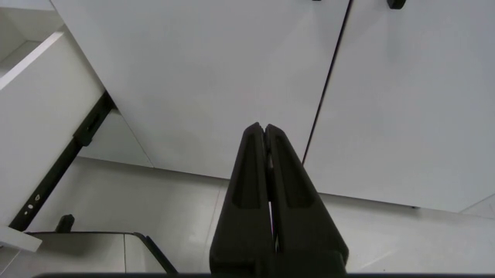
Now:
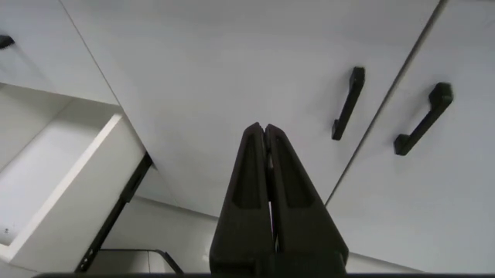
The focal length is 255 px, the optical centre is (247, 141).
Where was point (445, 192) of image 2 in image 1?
[451, 75]
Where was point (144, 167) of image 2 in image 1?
[102, 106]
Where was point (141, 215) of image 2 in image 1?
[116, 187]
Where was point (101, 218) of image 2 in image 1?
[49, 159]
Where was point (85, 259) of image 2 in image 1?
[29, 206]
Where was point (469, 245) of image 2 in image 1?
[478, 159]
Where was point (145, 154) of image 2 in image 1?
[104, 93]
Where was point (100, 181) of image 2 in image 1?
[41, 110]
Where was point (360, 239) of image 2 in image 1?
[357, 176]
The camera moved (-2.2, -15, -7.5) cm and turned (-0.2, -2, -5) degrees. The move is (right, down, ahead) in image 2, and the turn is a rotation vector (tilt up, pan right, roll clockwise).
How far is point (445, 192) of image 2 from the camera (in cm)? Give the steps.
Match in image 1: (451, 75)
Lens distortion: small
Without the rotation = (451, 75) rotated by (0.2, 2, 5) degrees = (471, 91)
Parallax in y = 91 − 192 = -101 px
Pixels from centre = 91 − 141 = -50 px
Depth = (focal length × move down − pixels from centre × move ahead) ÷ parallax = (255 × (-15) − (-50) × (-7.5)) ÷ (-101) = (-3825 − 375) ÷ (-101) = -4200 ÷ (-101) = 41.6 cm
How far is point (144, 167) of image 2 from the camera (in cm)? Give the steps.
Match in image 1: (102, 106)
Lens distortion: small
Without the rotation = (102, 106) rotated by (0.2, 2, 5) degrees = (117, 94)
Parallax in y = 94 − 167 = -73 px
Pixels from centre = 94 − 141 = -47 px
Depth = (focal length × move down − pixels from centre × move ahead) ÷ parallax = (255 × (-15) − (-47) × (-7.5)) ÷ (-73) = (-3825 − 352.5) ÷ (-73) = -4177.5 ÷ (-73) = 57.2 cm
